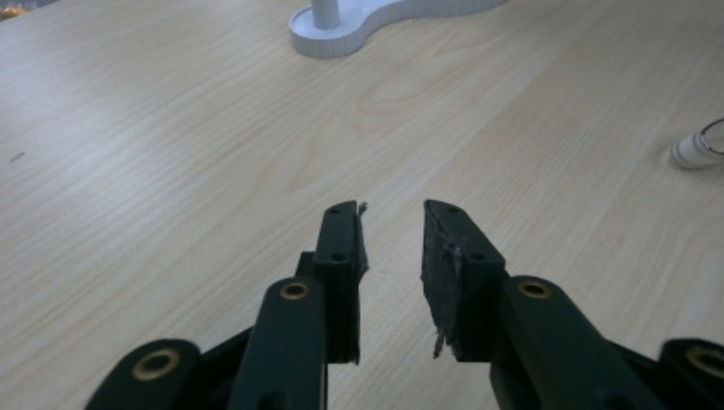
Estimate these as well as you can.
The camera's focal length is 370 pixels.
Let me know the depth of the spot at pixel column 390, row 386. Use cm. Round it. It's about 14 centimeters away.
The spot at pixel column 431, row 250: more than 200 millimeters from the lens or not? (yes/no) No
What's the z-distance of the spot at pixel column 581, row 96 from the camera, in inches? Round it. Somewhere near 10 inches.
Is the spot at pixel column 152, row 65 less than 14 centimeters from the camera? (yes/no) No
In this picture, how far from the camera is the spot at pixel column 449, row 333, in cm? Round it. The spot at pixel column 449, row 333 sits about 8 centimeters away.
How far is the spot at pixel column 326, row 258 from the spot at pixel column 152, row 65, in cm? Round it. It's about 28 centimeters.
